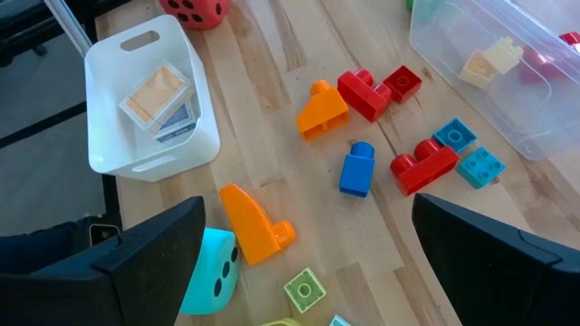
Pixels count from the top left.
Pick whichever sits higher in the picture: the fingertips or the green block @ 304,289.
In the picture, the fingertips appear higher than the green block @ 304,289.

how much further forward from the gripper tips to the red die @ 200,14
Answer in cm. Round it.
About 38 centimeters along the axis.

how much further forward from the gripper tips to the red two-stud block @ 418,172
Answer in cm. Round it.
About 19 centimeters along the axis.

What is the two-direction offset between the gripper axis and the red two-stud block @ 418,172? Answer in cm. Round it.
Move 12 centimeters to the right and 6 centimeters down.

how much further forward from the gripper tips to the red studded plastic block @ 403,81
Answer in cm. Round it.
About 27 centimeters along the axis.

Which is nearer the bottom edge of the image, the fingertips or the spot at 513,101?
The fingertips are closer to the bottom edge than the spot at 513,101.

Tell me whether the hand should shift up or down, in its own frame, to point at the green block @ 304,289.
For pointing at the green block @ 304,289, the required vertical shift in the end effector's frame is down.

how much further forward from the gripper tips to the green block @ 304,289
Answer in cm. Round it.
About 15 centimeters along the axis.

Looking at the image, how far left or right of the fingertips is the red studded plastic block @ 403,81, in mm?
That's 128 millimeters to the right.

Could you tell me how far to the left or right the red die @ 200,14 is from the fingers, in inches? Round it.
6 inches to the left.

